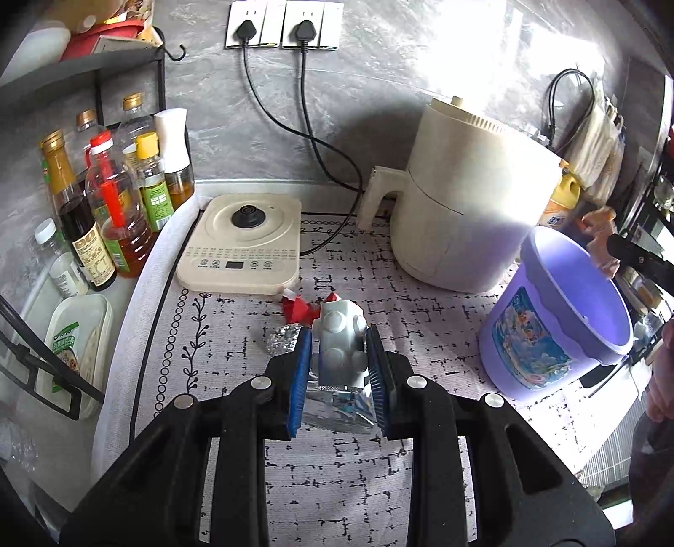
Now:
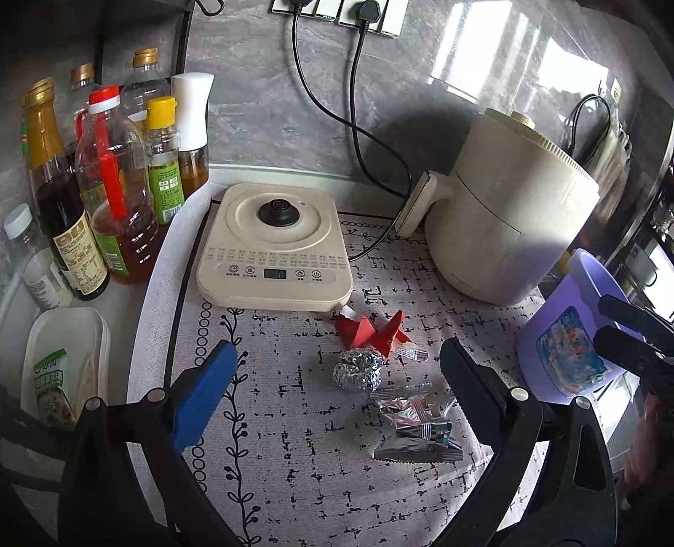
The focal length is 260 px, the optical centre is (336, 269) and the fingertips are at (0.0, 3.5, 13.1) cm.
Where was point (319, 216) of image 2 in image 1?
[283, 217]
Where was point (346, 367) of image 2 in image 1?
[275, 337]
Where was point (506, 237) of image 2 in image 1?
[449, 223]
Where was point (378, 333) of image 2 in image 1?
[312, 312]
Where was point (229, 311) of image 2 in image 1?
[200, 295]
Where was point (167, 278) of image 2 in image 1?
[157, 271]
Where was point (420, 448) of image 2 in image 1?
[329, 415]
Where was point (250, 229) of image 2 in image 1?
[222, 231]
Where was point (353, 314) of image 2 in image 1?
[293, 296]
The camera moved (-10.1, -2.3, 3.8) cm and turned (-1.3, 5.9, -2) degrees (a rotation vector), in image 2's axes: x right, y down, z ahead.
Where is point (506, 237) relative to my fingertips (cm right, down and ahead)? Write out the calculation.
In image 1: (449, 223)
Lens distortion: too large to triangulate
Depth ≈ 27.0 cm
Right of the camera ≈ 21.0 cm
Down from the camera ≈ -3.9 cm
Offset = (right, down, depth) - fingertips = (21.0, -3.9, 27.0) - (0.0, 3.5, 13.1) = (21.0, -7.4, 13.9) cm
Between the fingers? no
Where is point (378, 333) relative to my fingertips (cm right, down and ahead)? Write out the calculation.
In image 1: (312, 312)
Lens distortion: small
With the camera's turn undone = (312, 312) rotated by (1.3, -5.9, 2) degrees = (283, 305)
Parallax in x = 283 - 378 = -95 px
Pixels from centre = 283 - 336 = -53 px
Depth = (focal length × move right - pixels from centre × move ahead) / parallax = (260 × (-10.1) - (-53) × 3.8) / (-95) = (-2626 - (-201.4)) / (-95) = -2424.6 / (-95) = 25.5 cm
Right of the camera ≈ 4.3 cm
Down from the camera ≈ 6.5 cm
Offset = (right, down, depth) - fingertips = (4.3, 6.5, 25.5) - (0.0, 3.5, 13.1) = (4.3, 3.0, 12.4) cm
Between the fingers? no
